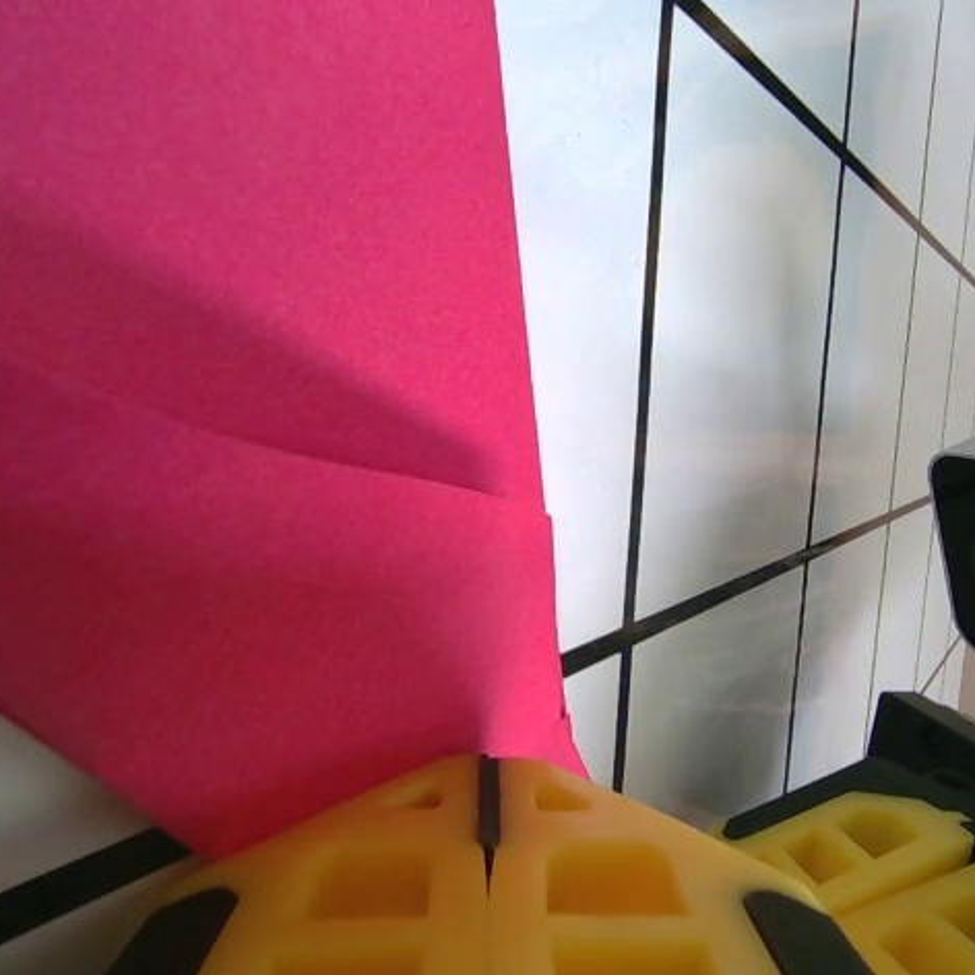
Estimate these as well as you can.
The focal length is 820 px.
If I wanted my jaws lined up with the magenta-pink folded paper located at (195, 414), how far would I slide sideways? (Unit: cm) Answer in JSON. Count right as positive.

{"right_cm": -2.3}

